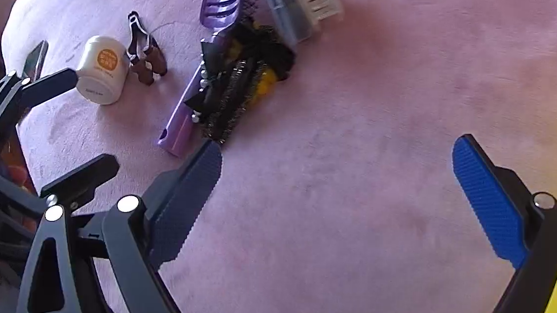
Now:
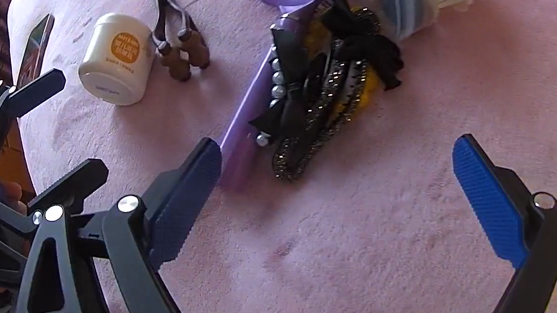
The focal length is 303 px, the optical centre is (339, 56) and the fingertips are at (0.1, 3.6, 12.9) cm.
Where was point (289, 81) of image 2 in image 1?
[210, 75]
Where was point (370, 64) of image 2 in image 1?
[267, 63]
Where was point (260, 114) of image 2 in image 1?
[190, 97]
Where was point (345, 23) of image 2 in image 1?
[249, 36]
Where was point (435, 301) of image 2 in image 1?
[312, 238]
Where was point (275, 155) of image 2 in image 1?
[204, 129]
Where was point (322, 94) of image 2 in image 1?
[230, 83]
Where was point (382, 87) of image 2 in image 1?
[275, 79]
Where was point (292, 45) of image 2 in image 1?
[214, 52]
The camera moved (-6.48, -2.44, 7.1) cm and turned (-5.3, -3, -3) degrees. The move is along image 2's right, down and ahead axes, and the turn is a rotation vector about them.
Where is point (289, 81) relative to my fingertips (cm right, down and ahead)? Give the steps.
Same point in image 1: (210, 75)
Lens distortion: too large to triangulate
Estimated depth ≈ 16.1 cm
Right of the camera = (x - centre x) * depth / focal length = (289 - 339) * 16.1 / 303 = -2.7 cm
Down from the camera = (y - centre y) * depth / focal length = (81 - 56) * 16.1 / 303 = 1.3 cm
From the fingertips = (right, down, depth) - fingertips = (-2.7, 1.3, 16.1) - (0.1, 3.6, 12.9) = (-2.8, -2.3, 3.2) cm
Is that point where the fingertips would close? no
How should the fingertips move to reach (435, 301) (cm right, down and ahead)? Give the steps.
Same point in image 1: (312, 238)
Lens distortion: too large to triangulate
Estimated depth ≈ 11.4 cm
Right of the camera ≈ 5.1 cm
Down from the camera ≈ 13.0 cm
From the fingertips = (right, down, depth) - fingertips = (5.1, 13.0, 11.4) - (0.1, 3.6, 12.9) = (5.0, 9.4, -1.5) cm
Is that point where the fingertips would close? no
